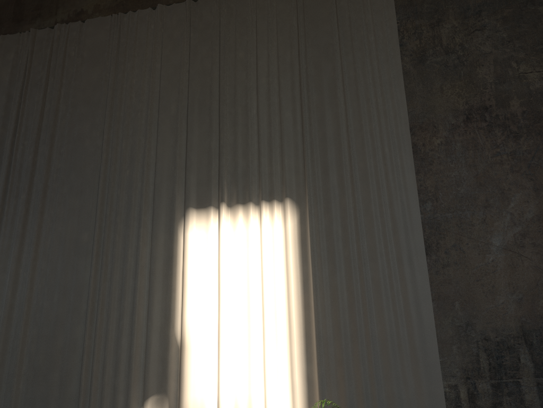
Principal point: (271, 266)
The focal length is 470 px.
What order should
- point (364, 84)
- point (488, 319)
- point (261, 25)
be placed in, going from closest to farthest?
point (488, 319) < point (364, 84) < point (261, 25)

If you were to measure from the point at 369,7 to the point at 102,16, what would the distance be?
5240mm

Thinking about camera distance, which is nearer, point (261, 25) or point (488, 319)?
point (488, 319)

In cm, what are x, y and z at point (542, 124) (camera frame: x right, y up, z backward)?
(401, 211, -691)

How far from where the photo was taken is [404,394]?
611cm

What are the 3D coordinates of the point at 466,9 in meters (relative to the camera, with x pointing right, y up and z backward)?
(3.22, 4.25, -7.70)

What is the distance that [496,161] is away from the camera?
271 inches

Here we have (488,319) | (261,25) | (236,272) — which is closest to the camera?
(488,319)

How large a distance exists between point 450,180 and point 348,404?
11.8ft

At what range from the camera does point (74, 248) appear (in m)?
7.69

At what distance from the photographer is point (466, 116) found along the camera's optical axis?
7.18 m

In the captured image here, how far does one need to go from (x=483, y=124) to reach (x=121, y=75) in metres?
6.26

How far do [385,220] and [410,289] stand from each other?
108cm

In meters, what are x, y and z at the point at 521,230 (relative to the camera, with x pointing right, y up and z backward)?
(3.51, 0.51, -6.54)

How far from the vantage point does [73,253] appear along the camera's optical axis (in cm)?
766

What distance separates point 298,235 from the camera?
7.02 meters

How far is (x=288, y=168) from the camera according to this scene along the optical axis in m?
7.32

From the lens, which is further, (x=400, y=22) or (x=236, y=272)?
(x=400, y=22)

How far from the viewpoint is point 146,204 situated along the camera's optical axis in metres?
7.65

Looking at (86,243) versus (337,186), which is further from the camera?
(86,243)

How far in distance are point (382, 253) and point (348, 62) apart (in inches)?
131

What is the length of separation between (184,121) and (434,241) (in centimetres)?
458

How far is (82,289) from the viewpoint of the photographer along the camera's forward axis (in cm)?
743
